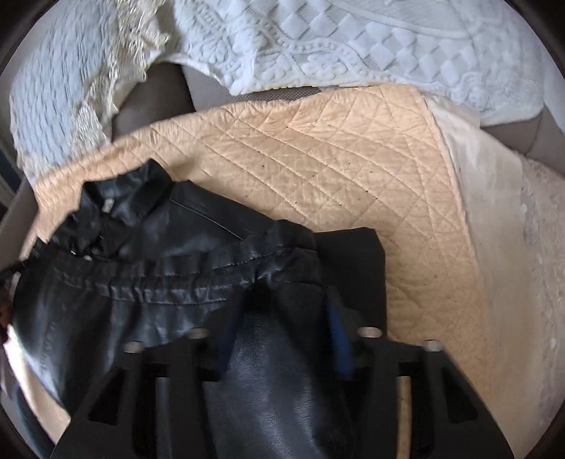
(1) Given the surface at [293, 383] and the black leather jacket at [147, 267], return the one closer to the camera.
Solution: surface at [293, 383]
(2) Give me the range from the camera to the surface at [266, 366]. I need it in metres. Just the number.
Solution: 0.093
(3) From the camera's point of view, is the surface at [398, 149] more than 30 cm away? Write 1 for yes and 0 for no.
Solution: 0
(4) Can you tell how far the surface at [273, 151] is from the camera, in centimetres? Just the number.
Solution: 23.2
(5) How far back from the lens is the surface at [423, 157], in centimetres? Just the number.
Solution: 17.0
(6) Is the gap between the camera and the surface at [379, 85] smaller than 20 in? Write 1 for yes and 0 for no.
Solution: 1
